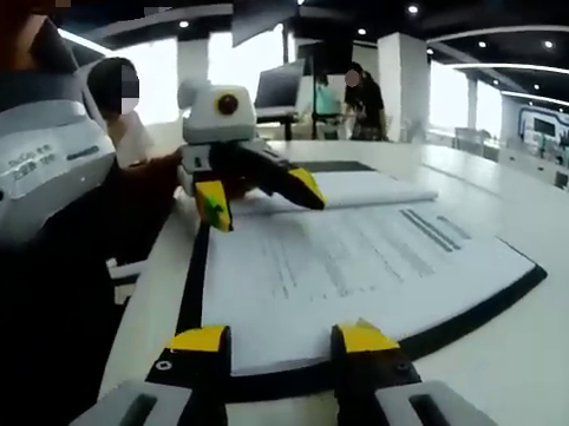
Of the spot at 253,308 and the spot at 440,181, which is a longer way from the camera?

the spot at 440,181

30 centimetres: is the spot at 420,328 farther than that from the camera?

no

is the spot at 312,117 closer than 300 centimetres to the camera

yes

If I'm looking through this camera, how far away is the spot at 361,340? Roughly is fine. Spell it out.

ten centimetres

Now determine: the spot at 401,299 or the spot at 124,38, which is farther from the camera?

the spot at 124,38

